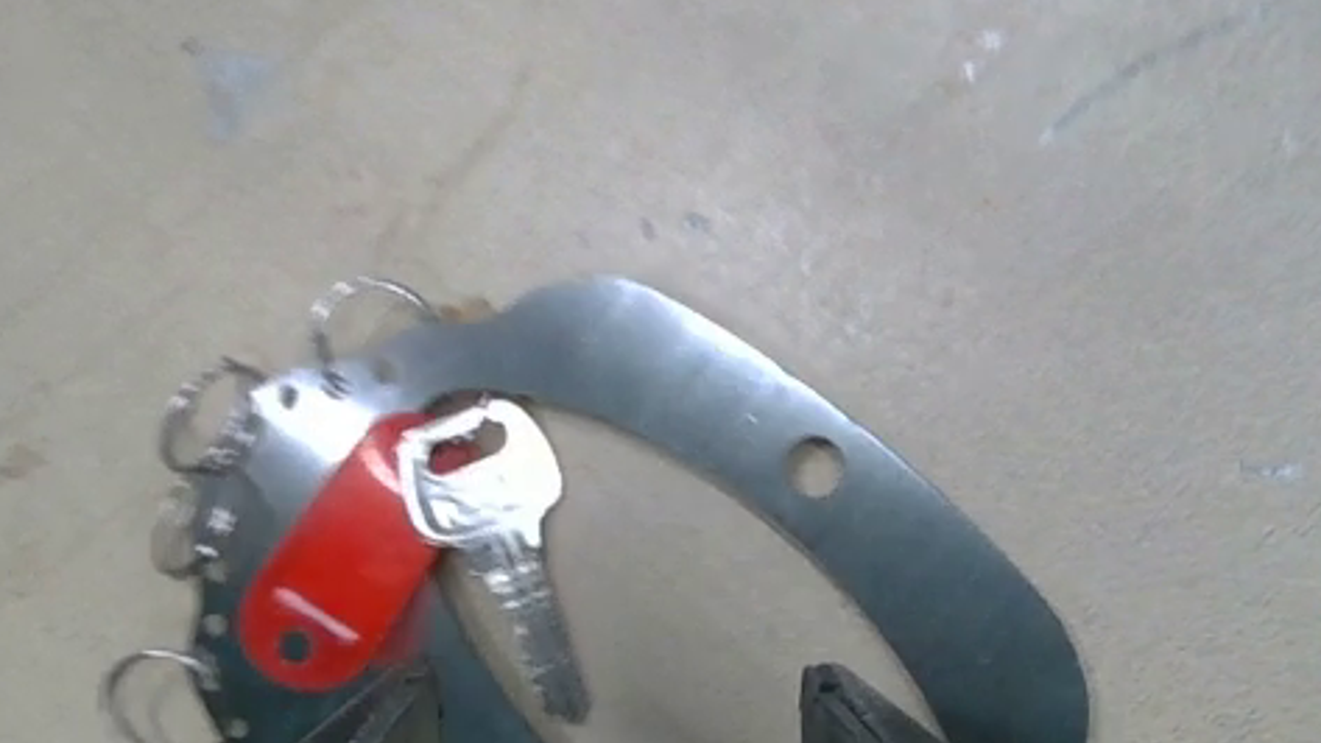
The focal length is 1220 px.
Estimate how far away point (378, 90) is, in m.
0.218
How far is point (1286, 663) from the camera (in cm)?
16.0
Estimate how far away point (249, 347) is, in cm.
22.4
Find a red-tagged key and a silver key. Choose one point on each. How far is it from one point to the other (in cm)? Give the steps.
Red-tagged key: pixel (347, 568), depth ≈ 19.7 cm
Silver key: pixel (478, 506), depth ≈ 20.3 cm
Offset across the image ≈ 2.3 cm
Depth offset = 20.3 - 19.7 = 0.6 cm
Distance = √(offset across the image² + depth offset²) = √(2.3² + 0.6²) = 2.4 cm
